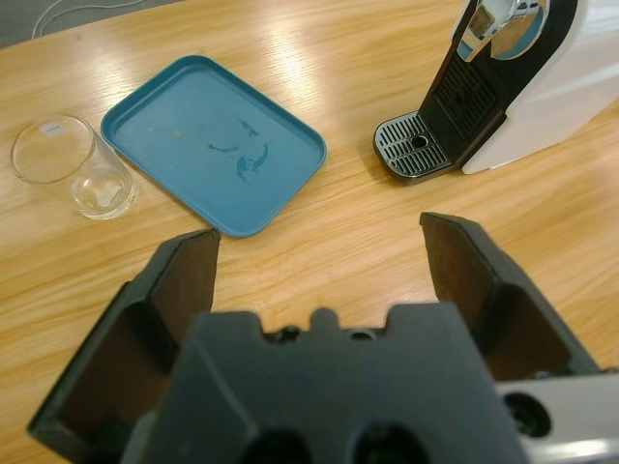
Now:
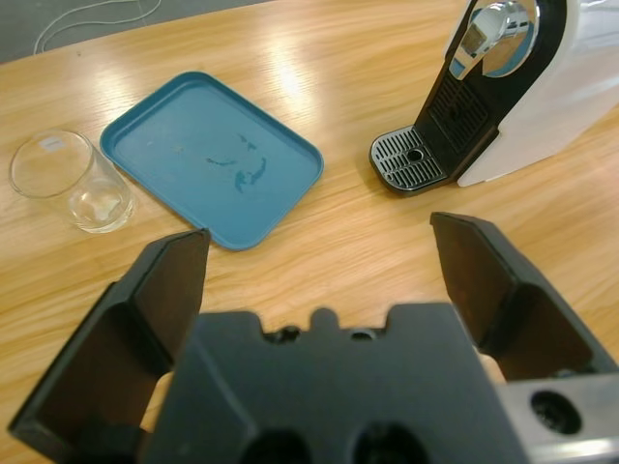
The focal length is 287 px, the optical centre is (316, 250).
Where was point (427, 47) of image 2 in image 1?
[433, 31]
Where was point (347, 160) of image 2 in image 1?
[351, 147]
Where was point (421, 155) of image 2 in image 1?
[425, 141]
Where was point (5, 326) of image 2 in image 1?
[9, 312]
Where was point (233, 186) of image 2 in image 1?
[235, 172]
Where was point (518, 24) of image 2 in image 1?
[529, 5]
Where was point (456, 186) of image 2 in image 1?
[460, 173]
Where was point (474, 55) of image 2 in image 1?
[482, 38]
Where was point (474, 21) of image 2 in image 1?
[482, 3]
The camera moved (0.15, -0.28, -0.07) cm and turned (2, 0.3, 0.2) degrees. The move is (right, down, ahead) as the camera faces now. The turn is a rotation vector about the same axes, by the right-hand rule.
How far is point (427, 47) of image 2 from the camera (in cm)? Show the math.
Match in image 1: (433, 31)
Lens distortion: small
Without the rotation = (433, 31) rotated by (-2, -0.3, -0.2) degrees = (428, 46)
Parallax in x = 428 - 427 = 1 px, too small to triangulate
Estimated depth ≈ 45.3 cm
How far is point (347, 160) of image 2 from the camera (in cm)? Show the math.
Match in image 1: (351, 147)
Lens distortion: small
Without the rotation = (351, 147) rotated by (-2, -0.3, -0.2) degrees = (349, 158)
Parallax in x = 349 - 347 = 2 px, too small to triangulate
Estimated depth ≈ 36.9 cm
